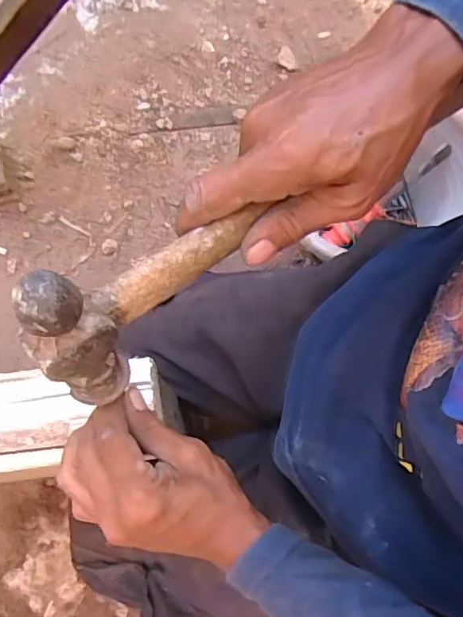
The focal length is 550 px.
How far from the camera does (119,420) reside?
1.058 ft

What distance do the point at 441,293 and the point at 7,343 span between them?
2.115 ft

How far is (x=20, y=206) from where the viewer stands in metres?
0.872

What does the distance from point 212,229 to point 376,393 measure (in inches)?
7.82

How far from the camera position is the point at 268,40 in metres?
0.946

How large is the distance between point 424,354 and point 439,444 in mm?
59

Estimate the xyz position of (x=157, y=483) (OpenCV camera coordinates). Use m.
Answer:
(-0.041, 0.099, 0.304)

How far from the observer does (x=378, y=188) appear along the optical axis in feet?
0.894

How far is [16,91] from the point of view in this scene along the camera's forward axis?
3.069 ft

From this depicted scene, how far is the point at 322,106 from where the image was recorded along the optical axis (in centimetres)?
26.4

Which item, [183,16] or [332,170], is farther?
[183,16]

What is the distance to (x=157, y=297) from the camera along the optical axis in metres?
0.280

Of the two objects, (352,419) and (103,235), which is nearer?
(352,419)

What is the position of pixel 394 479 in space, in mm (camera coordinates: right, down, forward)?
(118, 125, 386)

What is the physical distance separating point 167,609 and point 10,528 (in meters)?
0.334

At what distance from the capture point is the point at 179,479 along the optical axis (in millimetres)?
316

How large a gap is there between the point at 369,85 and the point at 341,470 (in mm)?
257

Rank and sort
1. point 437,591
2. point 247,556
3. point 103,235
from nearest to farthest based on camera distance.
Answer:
point 247,556
point 437,591
point 103,235

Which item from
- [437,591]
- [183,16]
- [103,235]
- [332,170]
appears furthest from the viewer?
[183,16]

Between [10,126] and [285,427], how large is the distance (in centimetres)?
73.1

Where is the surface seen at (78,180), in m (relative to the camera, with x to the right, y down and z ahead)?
(-0.232, -0.192, 0.877)

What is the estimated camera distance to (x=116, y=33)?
37.59 inches

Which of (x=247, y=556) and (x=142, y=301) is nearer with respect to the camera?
(x=142, y=301)
